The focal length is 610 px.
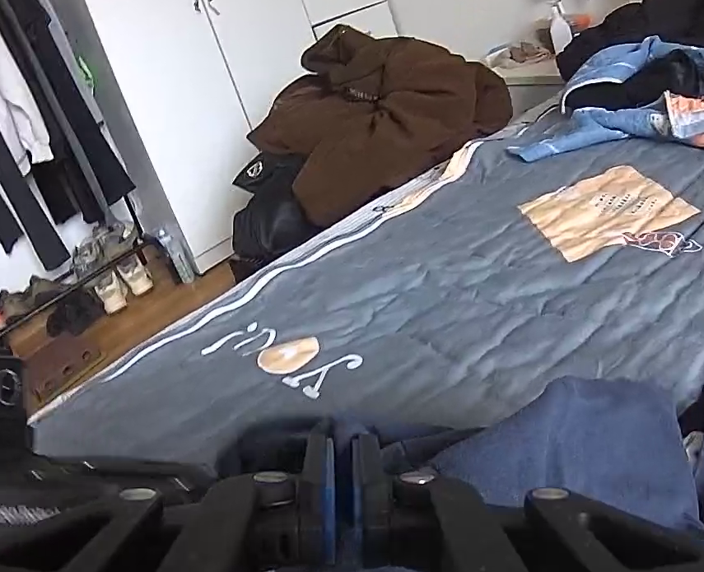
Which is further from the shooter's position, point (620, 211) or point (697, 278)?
point (620, 211)

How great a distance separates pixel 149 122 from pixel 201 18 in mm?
409

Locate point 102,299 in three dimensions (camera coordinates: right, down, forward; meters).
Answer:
(-0.911, 0.047, 2.116)

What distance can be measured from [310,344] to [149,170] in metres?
1.552

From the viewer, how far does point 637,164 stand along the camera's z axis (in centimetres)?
78.5

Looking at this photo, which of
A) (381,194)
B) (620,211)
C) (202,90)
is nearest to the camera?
(620,211)

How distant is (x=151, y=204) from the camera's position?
209.1 cm

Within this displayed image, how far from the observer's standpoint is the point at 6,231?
2.059 metres

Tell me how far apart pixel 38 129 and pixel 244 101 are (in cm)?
74.5

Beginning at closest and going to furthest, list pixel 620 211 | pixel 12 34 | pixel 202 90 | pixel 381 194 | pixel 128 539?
pixel 128 539 < pixel 620 211 < pixel 381 194 < pixel 12 34 < pixel 202 90

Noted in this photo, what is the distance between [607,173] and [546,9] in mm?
1303

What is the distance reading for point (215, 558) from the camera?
0.069m

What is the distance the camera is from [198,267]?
7.025 feet

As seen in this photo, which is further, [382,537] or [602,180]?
[602,180]

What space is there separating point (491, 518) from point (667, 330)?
48.0 centimetres

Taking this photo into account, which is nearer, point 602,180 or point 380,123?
point 602,180

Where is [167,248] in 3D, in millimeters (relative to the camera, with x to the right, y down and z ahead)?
(-666, -137, 2153)

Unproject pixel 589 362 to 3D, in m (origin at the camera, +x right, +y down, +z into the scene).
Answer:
(0.198, 0.063, 0.482)

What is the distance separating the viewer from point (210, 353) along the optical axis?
0.693 m

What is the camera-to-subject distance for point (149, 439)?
1.907 ft

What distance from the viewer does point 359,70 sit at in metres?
1.212

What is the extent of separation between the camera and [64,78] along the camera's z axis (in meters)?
1.682

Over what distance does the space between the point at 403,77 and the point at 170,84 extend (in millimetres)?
1090
